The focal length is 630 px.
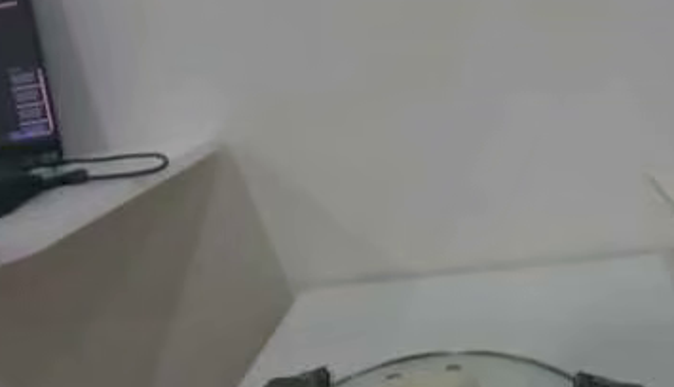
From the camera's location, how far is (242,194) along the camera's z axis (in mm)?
787

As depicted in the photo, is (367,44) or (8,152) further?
(8,152)

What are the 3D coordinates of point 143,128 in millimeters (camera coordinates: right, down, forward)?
(-228, -77, 795)

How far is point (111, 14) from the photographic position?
0.77 m

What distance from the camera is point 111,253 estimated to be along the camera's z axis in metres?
0.86

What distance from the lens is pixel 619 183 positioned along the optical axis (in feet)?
2.17

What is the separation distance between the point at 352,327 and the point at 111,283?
37.6 centimetres

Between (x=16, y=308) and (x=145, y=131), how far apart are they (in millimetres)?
339

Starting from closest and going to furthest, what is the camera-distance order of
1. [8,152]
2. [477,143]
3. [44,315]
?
[477,143], [8,152], [44,315]

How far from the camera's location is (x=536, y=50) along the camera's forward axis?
25.58 inches

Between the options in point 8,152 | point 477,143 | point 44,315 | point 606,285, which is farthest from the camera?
point 44,315

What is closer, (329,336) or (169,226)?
(329,336)

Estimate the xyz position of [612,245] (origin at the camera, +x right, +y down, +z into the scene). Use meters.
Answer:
(0.316, 0.059, 0.678)

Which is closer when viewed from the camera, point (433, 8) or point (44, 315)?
point (433, 8)

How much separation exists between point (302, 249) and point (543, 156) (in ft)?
1.03

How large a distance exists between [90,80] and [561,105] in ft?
1.80

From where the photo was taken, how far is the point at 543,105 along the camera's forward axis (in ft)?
2.17

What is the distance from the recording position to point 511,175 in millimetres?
692

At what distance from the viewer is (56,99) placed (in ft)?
2.66

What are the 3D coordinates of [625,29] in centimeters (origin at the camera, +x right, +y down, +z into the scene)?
(30.0, -17.1, 62.1)

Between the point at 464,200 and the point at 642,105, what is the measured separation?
221 mm

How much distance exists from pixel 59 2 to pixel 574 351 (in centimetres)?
68.2

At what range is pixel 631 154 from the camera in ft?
2.13
